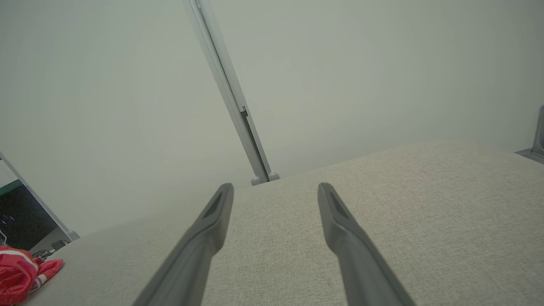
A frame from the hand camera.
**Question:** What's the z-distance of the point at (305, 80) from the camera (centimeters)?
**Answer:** 66.0 cm.

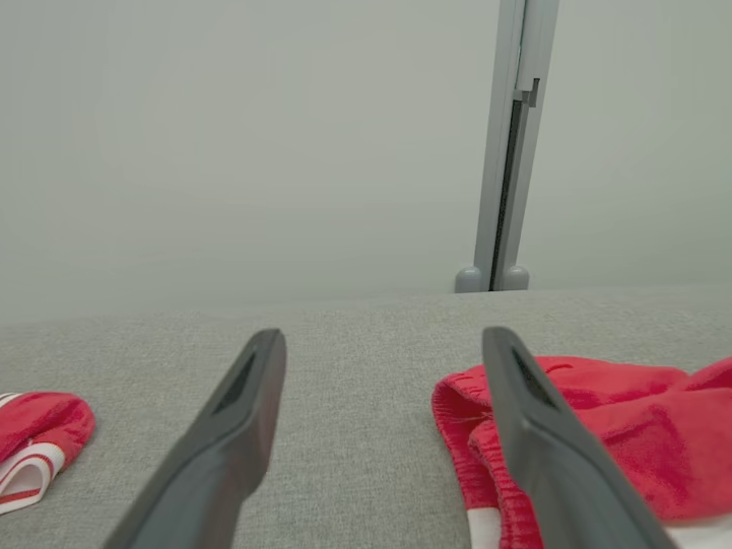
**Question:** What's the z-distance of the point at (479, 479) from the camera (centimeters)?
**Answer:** 21.6 cm.

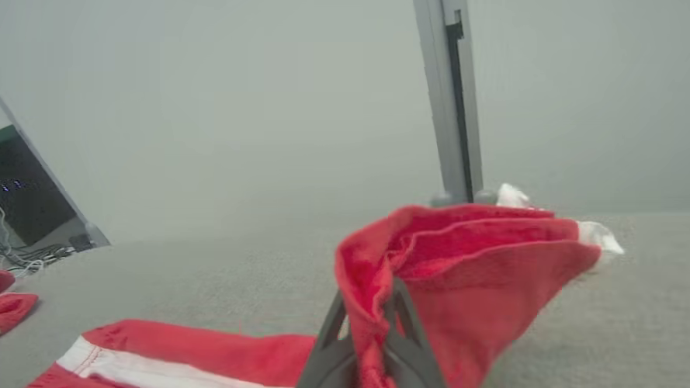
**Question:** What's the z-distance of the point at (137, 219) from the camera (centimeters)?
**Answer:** 102.1 cm.

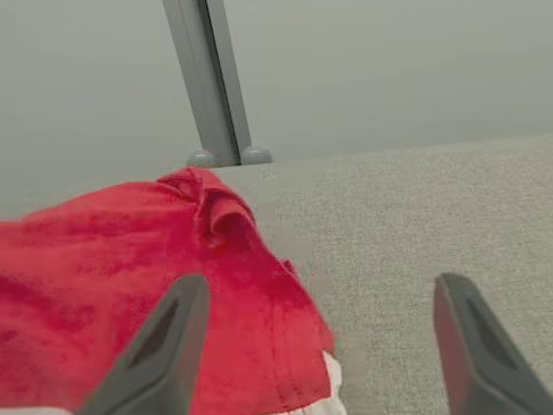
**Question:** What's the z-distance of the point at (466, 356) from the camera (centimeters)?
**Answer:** 8.1 cm.

